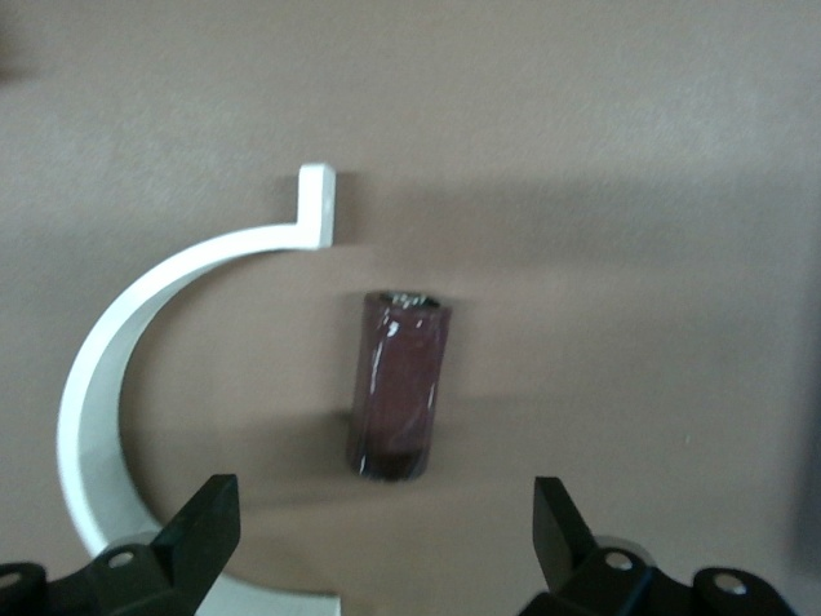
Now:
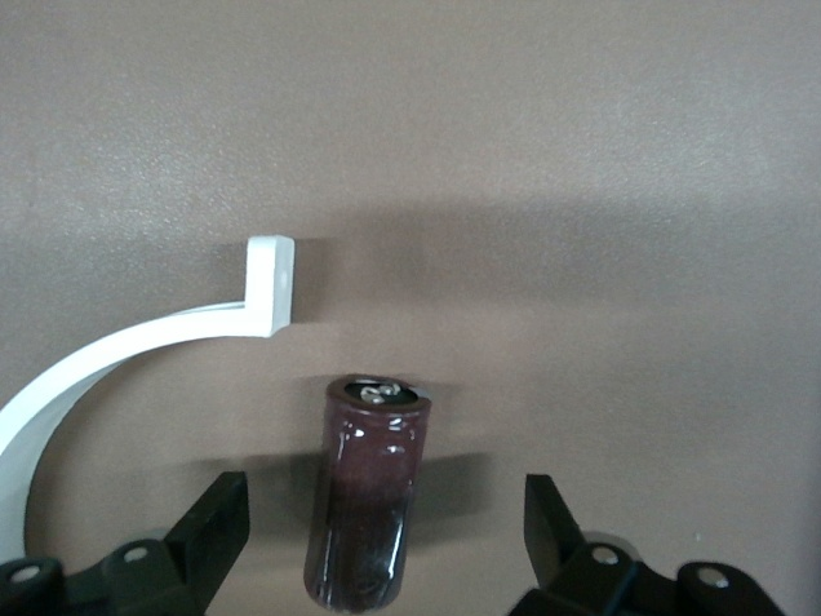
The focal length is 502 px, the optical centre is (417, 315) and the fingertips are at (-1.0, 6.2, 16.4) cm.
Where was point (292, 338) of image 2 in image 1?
[334, 259]
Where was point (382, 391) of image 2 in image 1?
[410, 301]
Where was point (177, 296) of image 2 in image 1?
[238, 221]
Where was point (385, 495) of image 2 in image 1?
[413, 384]
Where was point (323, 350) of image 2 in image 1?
[360, 270]
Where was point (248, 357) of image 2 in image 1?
[297, 274]
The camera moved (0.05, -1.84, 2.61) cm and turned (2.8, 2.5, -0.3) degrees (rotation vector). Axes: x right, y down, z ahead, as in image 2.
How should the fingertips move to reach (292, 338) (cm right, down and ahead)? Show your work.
In image 1: (334, 259)
Lens distortion: small
Corrected for the turn = (334, 259) rotated by (-2.8, -2.5, 0.3) degrees = (312, 283)
Parallax in y = 283 − 338 = -55 px
Pixels from centre = 283 − 315 = -32 px
Depth = (focal length × move down − pixels from centre × move ahead) / parallax = (502 × (-1.84) − (-32) × 2.61) / (-55) = (-923.68 − (-83.52)) / (-55) = -840.16 / (-55) = 15.3 cm
Right of the camera = (x − centre x) × depth / focal length = (292 − 417) × 15.3 / 502 = -3.8 cm
Down from the camera = (y − centre y) × depth / focal length = (338 − 315) × 15.3 / 502 = 0.7 cm
Offset = (right, down, depth) − fingertips = (-3.8, 0.7, 15.3) − (-1.0, 6.2, 16.4) = (-2.8, -5.5, -1.1) cm
Is that point where the fingertips would close? no
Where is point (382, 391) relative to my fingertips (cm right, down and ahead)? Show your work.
In image 1: (410, 301)
Lens distortion: small
Corrected for the turn = (410, 301) rotated by (-2.8, -2.5, 0.3) degrees = (388, 325)
Parallax in y = 325 − 391 = -66 px
Pixels from centre = 325 − 315 = 10 px
Depth = (focal length × move down − pixels from centre × move ahead) / parallax = (502 × (-1.84) − 10 × 2.61) / (-66) = (-923.68 − 26.1) / (-66) = -949.78 / (-66) = 14.4 cm
Right of the camera = (x − centre x) × depth / focal length = (382 − 417) × 14.4 / 502 = -1.0 cm
Down from the camera = (y − centre y) × depth / focal length = (391 − 315) × 14.4 / 502 = 2.2 cm
Offset = (right, down, depth) − fingertips = (-1.0, 2.2, 14.4) − (-1.0, 6.2, 16.4) = (0.0, -4.0, -2.0) cm
Is that point where the fingertips would close? no
